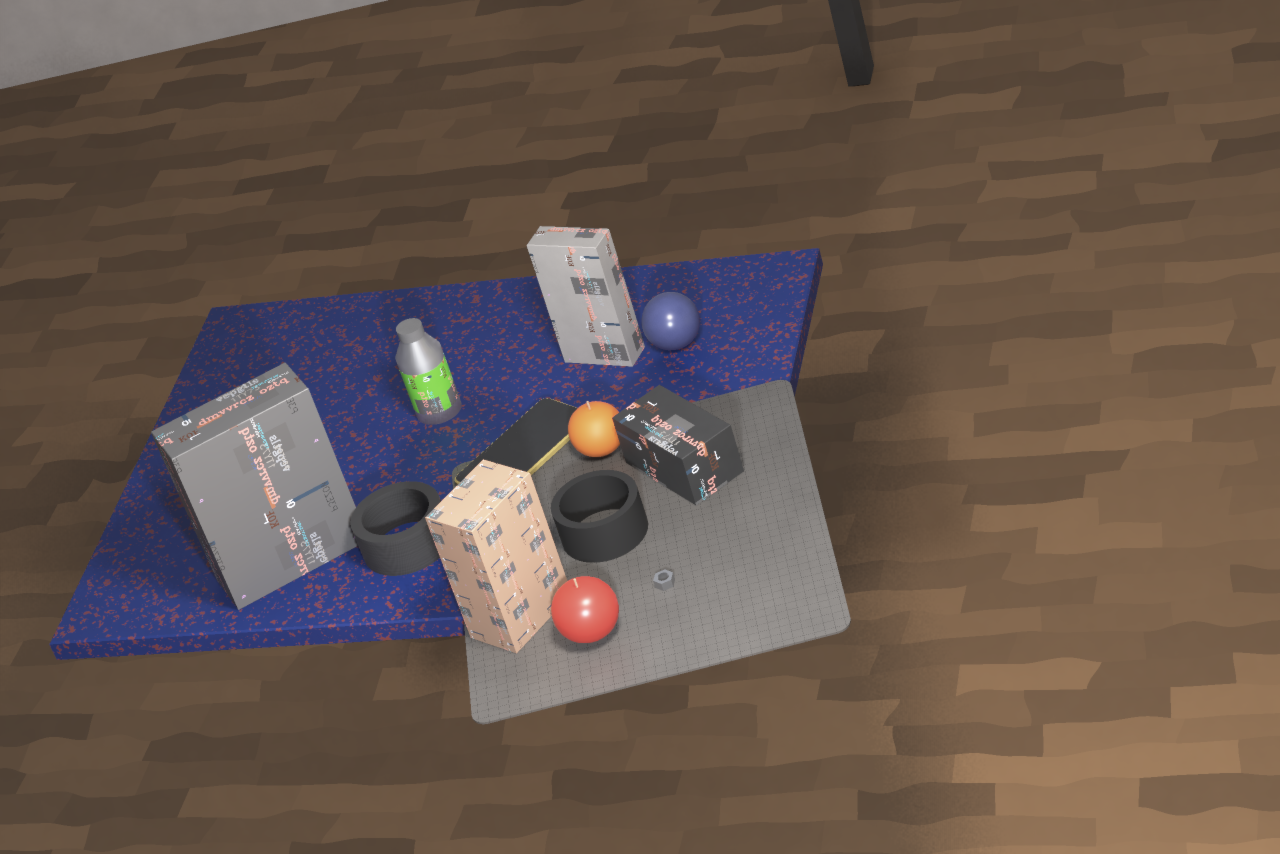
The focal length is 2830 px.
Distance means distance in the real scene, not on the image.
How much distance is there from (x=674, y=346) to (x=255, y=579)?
54.6cm

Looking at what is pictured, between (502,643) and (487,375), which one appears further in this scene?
(487,375)

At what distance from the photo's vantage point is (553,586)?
2917mm

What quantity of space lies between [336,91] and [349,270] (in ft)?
2.016

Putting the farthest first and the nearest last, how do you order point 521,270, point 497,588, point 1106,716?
point 521,270
point 1106,716
point 497,588

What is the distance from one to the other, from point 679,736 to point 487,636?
782 mm

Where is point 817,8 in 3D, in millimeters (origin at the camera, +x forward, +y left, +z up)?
(5012, -314, 741)

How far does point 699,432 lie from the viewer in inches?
118.05

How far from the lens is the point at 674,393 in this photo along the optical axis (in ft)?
10.052

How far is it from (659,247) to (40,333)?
108.7 cm

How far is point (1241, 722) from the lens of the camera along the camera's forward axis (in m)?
3.416

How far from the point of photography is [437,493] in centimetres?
306.2

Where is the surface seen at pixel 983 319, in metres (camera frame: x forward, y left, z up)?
(4.176, -0.507, 0.159)

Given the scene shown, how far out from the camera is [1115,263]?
4.204m

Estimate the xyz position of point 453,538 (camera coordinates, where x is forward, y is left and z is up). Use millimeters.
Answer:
(2823, 186, -111)

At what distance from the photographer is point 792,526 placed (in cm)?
294.4

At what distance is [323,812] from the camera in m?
3.690

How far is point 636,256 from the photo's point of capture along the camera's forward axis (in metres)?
4.534

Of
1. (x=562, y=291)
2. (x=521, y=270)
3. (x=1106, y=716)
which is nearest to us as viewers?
(x=562, y=291)

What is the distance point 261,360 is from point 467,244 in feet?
4.190

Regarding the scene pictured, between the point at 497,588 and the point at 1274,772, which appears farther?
the point at 1274,772

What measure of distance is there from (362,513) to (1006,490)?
3.697ft
